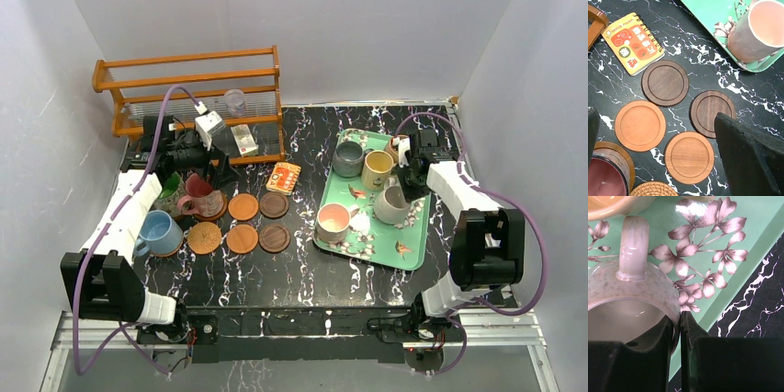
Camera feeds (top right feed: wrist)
> Sideways move to line up with the maroon mug at pixel <603, 189>, please.
86 mm to the left.
> Which way must you shift to be aligned with the orange coaster at pixel <640, 125>: left or right?
Left.
> distance from fingertips to the dark coaster at pixel <665, 83>?
225 mm.
> do i go right to grab the small orange notebook at pixel <633, 42>?
No.
> Teleop check — nudging the hand 160 mm forward, would it still be short of the small orange notebook at pixel <633, 42>?
Yes.
> How much farther forward along the gripper's axis is the orange coaster at pixel <640, 125> than the fingertips?
98 mm.
